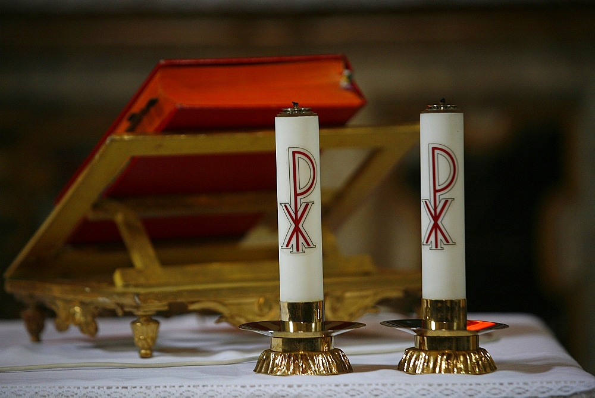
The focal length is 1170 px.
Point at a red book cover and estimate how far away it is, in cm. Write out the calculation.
Pixel: (215, 112)
Edges: (70, 238), (344, 57)
Span in the image = √((344 − 70)² + (238 − 57)²) = 328 px
Physical span ≈ 33.7 cm
Depth = focal length × physical span / span in the image = 1170 × 33.7 / 328 = 120.2 cm
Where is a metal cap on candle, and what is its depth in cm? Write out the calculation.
Pixel: (296, 111)
Edges: (276, 115), (316, 114)
Span in the image = √((316 − 276)² + (115 − 114)²) = 40 px
Physical span ≈ 3.3 cm
Depth = focal length × physical span / span in the image = 1170 × 3.3 / 40 = 96.5 cm
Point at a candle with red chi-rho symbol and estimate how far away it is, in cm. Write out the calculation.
Pixel: (298, 204)
Edges: (296, 102), (301, 301)
Span in the image = √((301 − 296)² + (301 − 102)²) = 199 px
Physical span ≈ 16.7 cm
Depth = focal length × physical span / span in the image = 1170 × 16.7 / 199 = 98.2 cm
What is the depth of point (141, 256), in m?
1.198
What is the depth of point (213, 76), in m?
1.182
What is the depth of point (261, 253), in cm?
139.6
